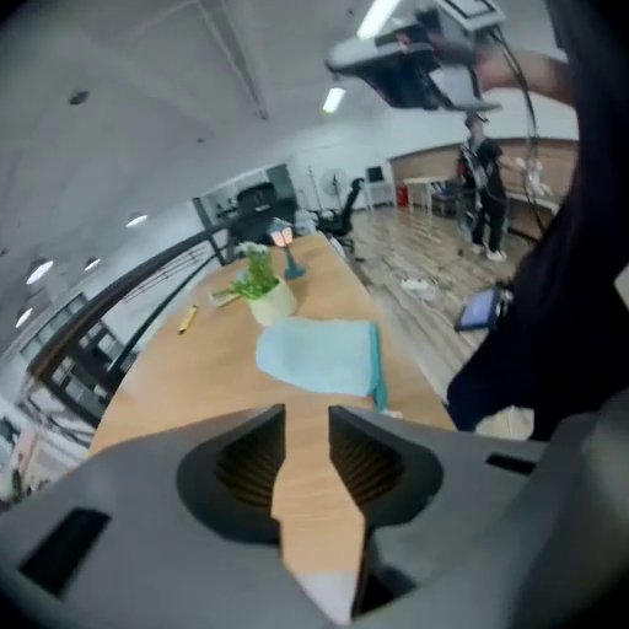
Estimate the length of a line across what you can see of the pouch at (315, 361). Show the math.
True span ≈ 17.8 cm
Edges: (255, 358), (381, 366)
Span in pixels = √((381 − 255)² + (366 − 358)²) = 126 px
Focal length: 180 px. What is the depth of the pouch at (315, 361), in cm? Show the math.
Distance from the camera = focal length × true span / span in pixels = 180 × 17.8 / 126 = 25.4 cm
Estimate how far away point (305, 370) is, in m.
0.244
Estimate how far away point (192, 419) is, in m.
0.283
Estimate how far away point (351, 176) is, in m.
4.508
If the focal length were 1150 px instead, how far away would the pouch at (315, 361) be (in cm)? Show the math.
Distance from the camera = focal length × true span / span in pixels = 1150 × 17.8 / 126 = 162.5 cm
